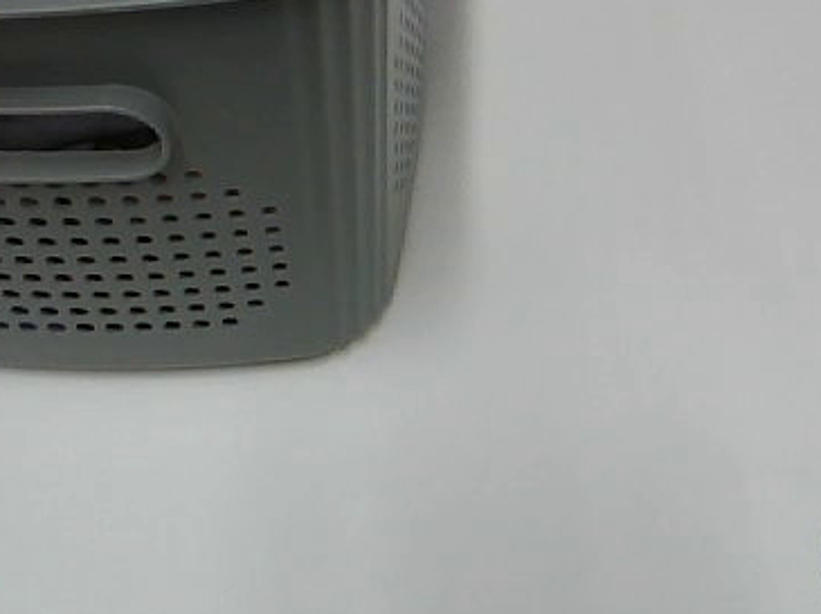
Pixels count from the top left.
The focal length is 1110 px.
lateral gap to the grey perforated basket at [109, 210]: Left by 8 centimeters.
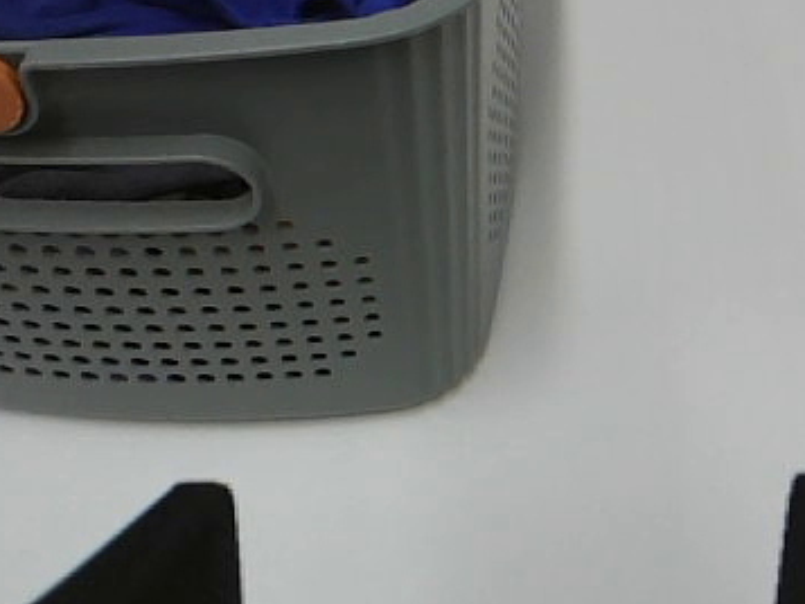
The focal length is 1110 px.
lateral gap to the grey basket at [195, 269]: Left by 9 centimeters.
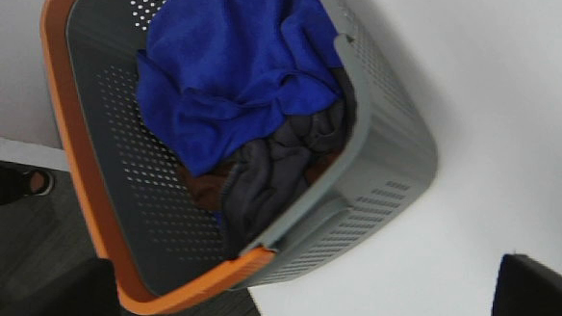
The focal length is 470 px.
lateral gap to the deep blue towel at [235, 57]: Left by 7 centimeters.
